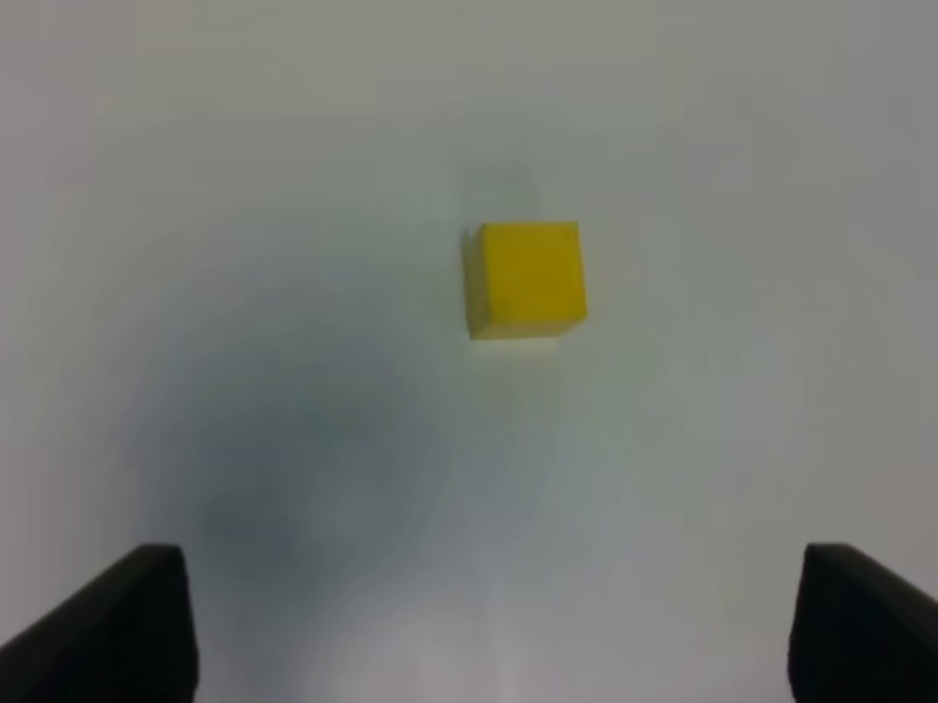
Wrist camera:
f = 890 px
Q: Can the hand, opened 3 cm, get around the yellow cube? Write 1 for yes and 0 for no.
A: 0
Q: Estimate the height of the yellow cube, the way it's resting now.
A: 4.0 cm
